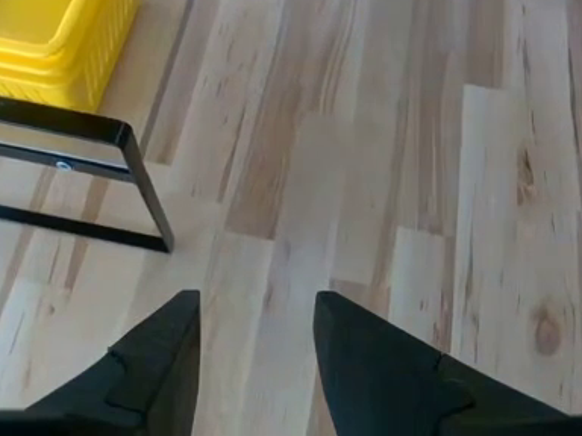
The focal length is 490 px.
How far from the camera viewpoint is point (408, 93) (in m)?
0.437

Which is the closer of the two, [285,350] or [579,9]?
[285,350]

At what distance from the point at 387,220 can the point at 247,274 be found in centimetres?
11.5

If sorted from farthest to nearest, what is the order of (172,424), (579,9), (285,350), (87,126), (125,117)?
1. (579,9)
2. (125,117)
3. (285,350)
4. (87,126)
5. (172,424)

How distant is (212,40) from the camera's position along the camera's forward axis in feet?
1.430

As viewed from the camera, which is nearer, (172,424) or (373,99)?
(172,424)

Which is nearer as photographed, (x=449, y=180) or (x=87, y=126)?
(x=87, y=126)

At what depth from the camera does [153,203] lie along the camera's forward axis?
0.860 ft

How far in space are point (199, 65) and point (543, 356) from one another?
346 mm

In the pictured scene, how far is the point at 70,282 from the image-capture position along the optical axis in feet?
1.105

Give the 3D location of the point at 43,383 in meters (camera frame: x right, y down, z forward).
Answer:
(-0.167, 0.112, 0.308)

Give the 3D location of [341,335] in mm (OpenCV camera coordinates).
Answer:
(9, 21, 89)

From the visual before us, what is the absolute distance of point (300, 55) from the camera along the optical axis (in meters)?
0.440

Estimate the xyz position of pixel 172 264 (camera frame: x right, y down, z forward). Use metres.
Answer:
(-0.088, 0.034, 0.352)

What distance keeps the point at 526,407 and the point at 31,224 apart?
1.194ft

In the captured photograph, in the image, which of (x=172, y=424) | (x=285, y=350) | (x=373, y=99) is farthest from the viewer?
(x=373, y=99)

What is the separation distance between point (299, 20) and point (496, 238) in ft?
0.826

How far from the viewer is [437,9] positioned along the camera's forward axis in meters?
0.478

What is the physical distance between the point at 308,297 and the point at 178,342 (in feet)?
0.932

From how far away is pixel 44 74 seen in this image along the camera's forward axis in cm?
16.0

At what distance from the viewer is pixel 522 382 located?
353mm

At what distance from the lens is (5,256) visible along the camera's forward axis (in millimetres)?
337

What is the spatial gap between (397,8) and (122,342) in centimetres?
46.8
